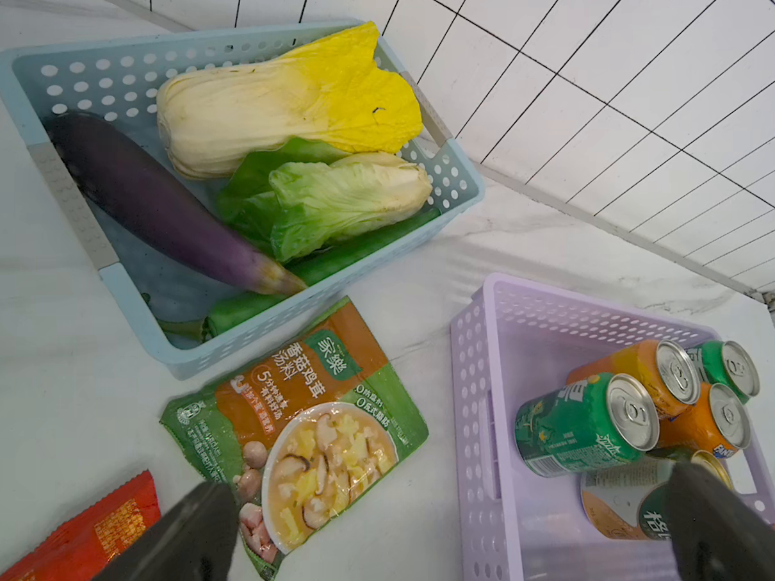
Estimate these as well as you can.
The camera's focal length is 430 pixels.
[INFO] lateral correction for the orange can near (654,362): right
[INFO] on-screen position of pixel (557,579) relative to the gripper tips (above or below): below
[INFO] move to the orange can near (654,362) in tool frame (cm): right 19.9, then down 16.4, then forward 23.3
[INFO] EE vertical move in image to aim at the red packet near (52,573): down
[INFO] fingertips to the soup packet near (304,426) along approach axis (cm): 16.3
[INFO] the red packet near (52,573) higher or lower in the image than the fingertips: lower
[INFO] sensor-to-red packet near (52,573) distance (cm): 21.3
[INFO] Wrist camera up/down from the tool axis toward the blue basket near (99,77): up
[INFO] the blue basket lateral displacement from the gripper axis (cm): left 22.5
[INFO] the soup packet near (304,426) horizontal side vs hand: left
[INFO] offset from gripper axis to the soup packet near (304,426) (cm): left 8.8, then down 16.0
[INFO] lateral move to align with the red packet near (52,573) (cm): left 18.6
